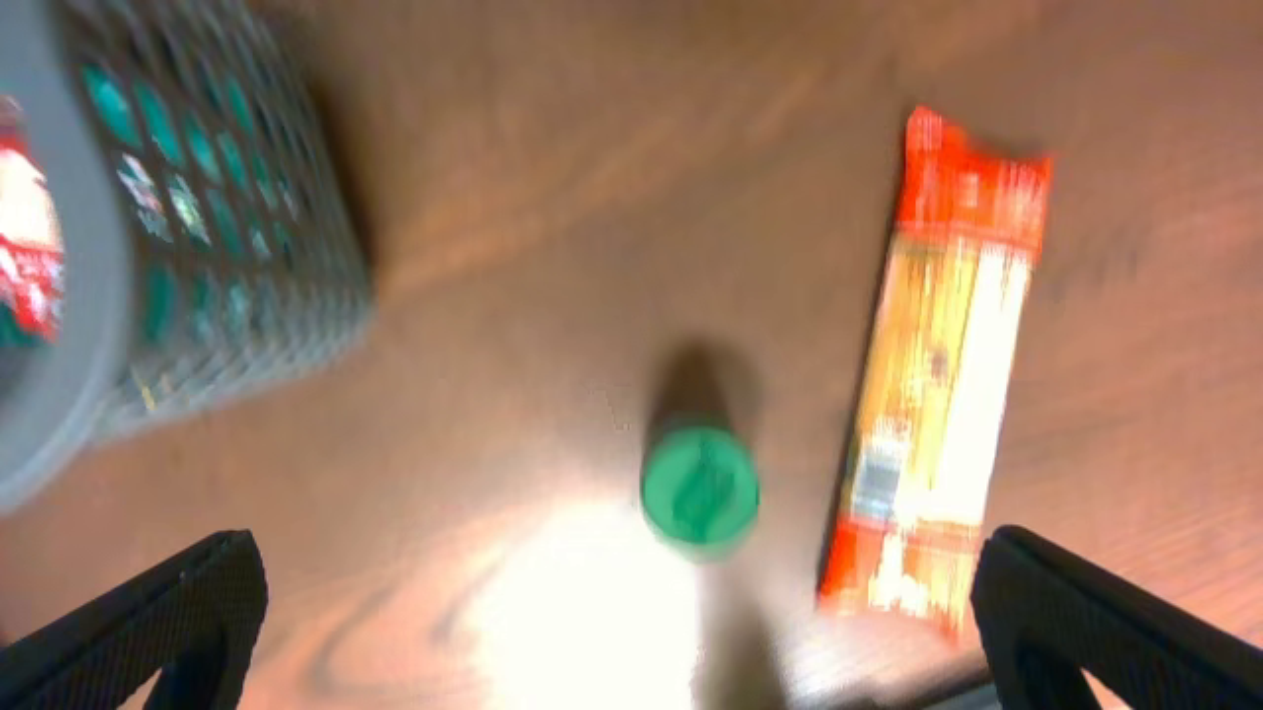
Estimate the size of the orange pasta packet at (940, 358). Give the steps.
Physical size: about 29.1 cm
Edges: (893, 610), (980, 153)
Apparent size = sqrt((980 - 893)^2 + (610 - 153)^2) = 465 px
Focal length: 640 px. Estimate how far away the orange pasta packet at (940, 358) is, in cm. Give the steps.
Depth = focal length * physical size / apparent size = 640 * 29.1 / 465 = 40.1 cm
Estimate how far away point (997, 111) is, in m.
0.42
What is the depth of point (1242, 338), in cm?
41.0
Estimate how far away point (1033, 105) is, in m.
0.41
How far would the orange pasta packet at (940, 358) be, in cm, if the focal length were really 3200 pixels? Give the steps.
Depth = focal length * physical size / apparent size = 3200 * 29.1 / 465 = 200.3 cm
